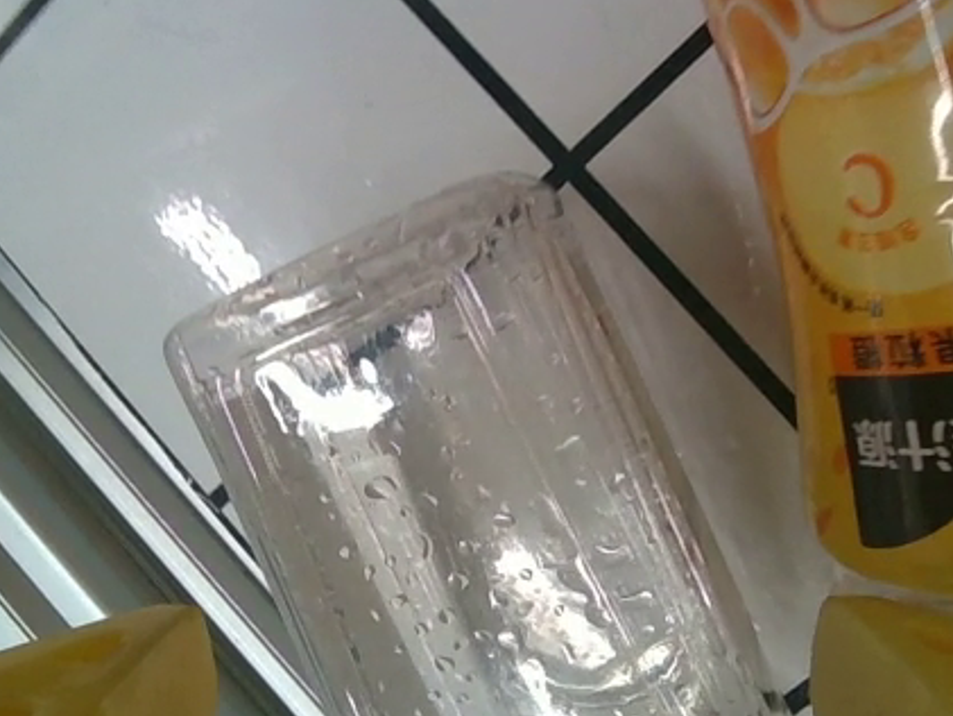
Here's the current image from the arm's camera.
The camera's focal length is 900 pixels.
Q: If you guide a person facing the camera toward the orange-label bottle located at (922, 173) by clock directions, with 12 straight ahead, is it closer to 9 o'clock or 3 o'clock?
A: 9 o'clock.
Q: Would moving the gripper right in the camera's view bring it closer to the orange-label bottle located at (922, 173)?
A: Yes.
